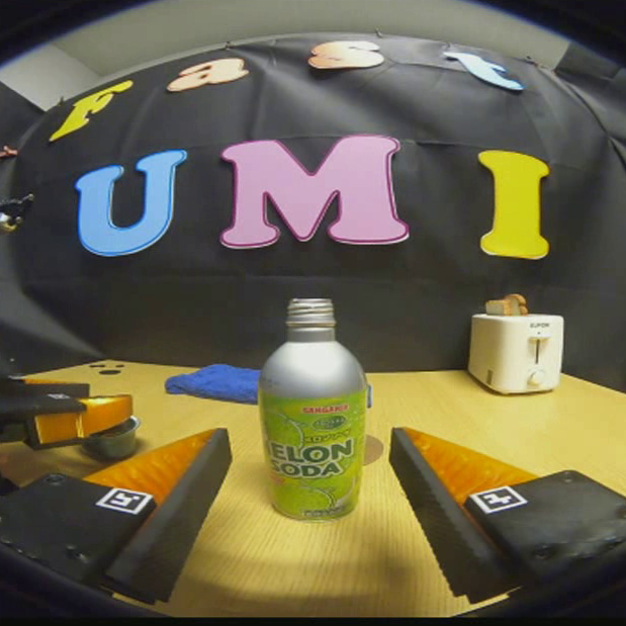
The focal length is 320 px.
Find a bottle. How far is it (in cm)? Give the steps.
Position in the image: (310, 377)
Edge pixels: (259, 409), (365, 409)
Apparent size = 365 - 259 = 106 px
Real size ≈ 6.6 cm
Depth = focal length * real size / apparent size = 320 * 6.6 / 106 = 19.9 cm
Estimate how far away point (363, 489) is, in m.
0.25
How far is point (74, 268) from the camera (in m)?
0.61
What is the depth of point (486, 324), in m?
0.58
